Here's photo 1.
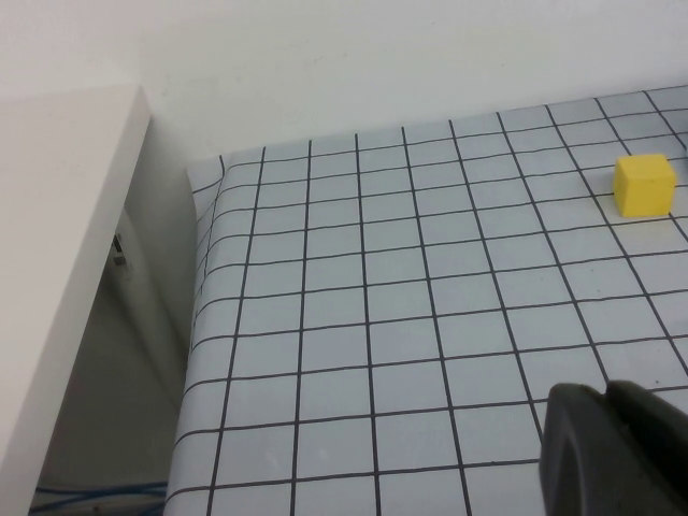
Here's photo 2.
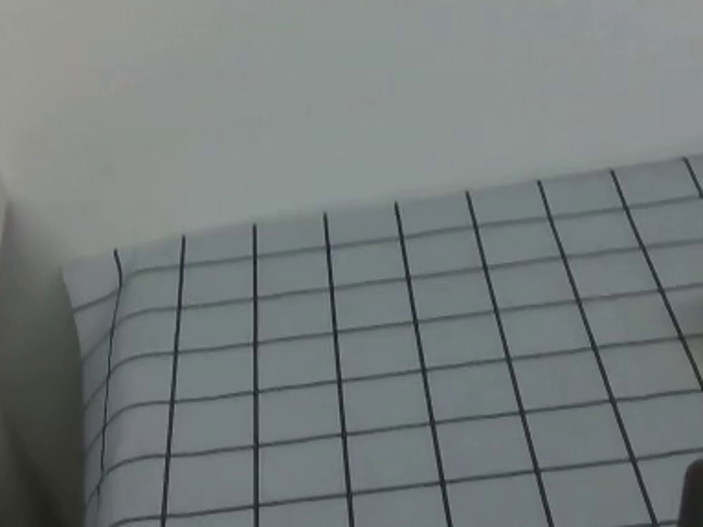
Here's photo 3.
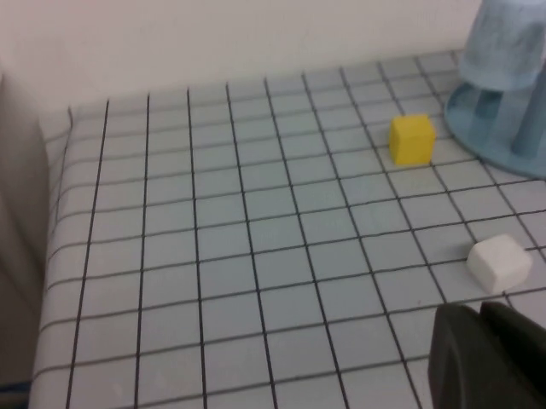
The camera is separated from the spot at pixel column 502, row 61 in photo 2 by 71.3 centimetres.
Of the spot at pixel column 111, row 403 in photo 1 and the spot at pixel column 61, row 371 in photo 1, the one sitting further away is the spot at pixel column 111, row 403 in photo 1.
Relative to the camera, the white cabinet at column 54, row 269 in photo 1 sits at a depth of 44.4 centimetres.
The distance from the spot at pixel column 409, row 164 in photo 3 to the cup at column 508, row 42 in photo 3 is 14.8 centimetres.
